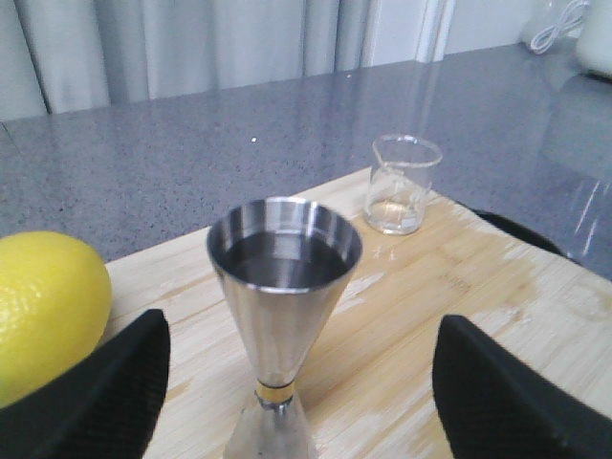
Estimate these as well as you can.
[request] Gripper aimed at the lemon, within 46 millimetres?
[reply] No
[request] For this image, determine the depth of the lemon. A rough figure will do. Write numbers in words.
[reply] One hundred ninety-eight millimetres
